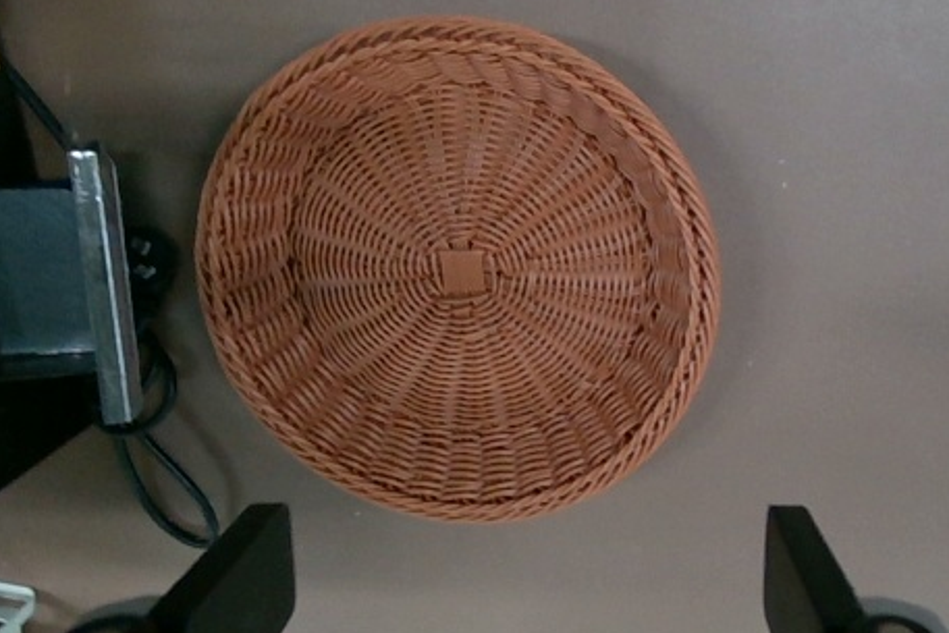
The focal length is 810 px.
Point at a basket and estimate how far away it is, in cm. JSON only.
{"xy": [457, 258], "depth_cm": 48.5}
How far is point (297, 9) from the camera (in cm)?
46.1
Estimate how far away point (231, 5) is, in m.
0.46
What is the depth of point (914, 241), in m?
0.48
